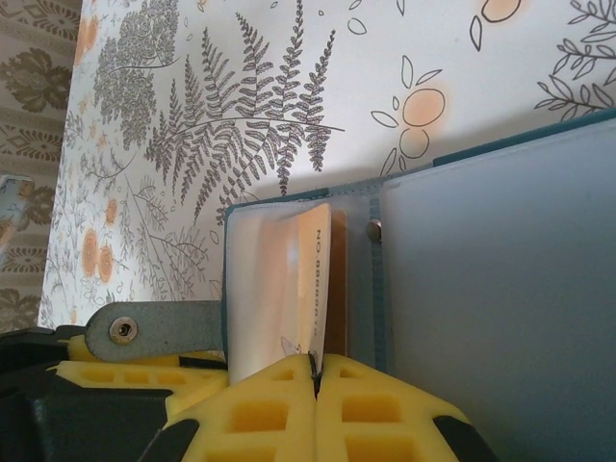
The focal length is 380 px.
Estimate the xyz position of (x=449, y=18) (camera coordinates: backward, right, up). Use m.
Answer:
(-0.102, 0.038, 0.058)

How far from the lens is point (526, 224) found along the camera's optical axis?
78 mm

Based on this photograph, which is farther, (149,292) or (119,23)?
(119,23)

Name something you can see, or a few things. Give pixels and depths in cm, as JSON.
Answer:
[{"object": "open card holder", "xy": [481, 289], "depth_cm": 8.4}, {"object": "snap stud", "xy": [373, 229], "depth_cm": 10.4}]

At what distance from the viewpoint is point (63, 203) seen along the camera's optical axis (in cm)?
37.6

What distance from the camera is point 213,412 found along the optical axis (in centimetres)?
6.5

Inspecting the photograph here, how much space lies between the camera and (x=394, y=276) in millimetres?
99

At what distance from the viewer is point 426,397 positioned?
68 mm

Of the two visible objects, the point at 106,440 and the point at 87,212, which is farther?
the point at 87,212

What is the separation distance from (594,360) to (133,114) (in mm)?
279

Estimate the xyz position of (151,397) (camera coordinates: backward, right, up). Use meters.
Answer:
(-0.112, -0.048, -0.050)

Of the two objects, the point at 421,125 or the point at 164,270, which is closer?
the point at 421,125

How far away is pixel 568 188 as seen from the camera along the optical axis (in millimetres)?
74

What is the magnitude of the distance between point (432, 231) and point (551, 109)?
0.038 metres

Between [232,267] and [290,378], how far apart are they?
67mm

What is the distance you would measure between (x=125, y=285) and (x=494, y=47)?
0.245m

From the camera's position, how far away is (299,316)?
0.327ft

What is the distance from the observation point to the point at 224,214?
6.76 inches
